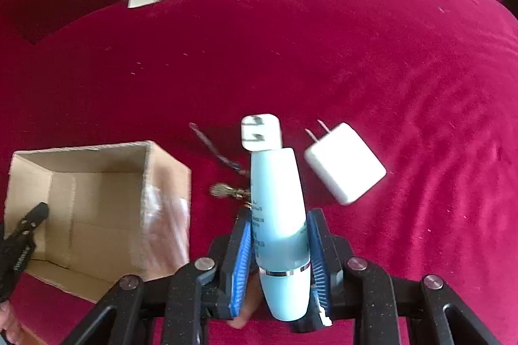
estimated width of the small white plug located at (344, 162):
0.043 m
